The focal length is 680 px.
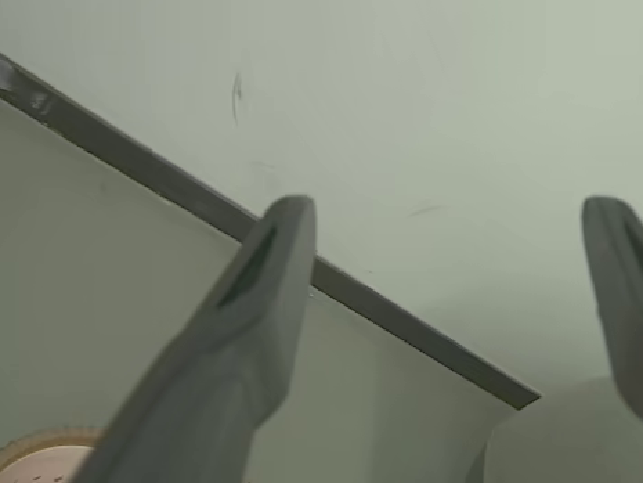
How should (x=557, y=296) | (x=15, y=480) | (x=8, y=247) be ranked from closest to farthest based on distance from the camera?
(x=15, y=480)
(x=8, y=247)
(x=557, y=296)

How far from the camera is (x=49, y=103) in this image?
2.722ft

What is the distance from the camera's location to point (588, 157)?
0.79 metres

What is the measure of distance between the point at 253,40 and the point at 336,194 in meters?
0.22

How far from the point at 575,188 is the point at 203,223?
1.588ft

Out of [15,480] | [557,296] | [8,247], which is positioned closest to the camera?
[15,480]

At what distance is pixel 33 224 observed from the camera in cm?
76.1

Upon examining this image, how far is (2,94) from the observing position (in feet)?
2.71

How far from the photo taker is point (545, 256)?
0.90m

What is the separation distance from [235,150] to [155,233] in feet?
0.45

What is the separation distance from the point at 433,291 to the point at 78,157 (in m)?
0.49

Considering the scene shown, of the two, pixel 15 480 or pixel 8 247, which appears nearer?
pixel 15 480

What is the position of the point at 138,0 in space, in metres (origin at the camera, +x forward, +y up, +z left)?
(0.743, 0.258, 0.193)

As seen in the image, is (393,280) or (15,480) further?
(393,280)

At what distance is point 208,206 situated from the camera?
2.959 ft

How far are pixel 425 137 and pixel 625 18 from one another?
0.27 metres

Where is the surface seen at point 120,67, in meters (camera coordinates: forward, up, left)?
(0.795, 0.198, 0.222)

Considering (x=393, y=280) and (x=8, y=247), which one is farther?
(x=393, y=280)

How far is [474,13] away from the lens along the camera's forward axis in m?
0.70

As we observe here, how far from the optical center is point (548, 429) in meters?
0.74

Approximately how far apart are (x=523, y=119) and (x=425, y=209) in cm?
17.9

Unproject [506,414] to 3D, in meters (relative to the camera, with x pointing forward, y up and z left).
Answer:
(1.090, -0.284, -0.301)

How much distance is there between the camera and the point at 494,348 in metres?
1.03
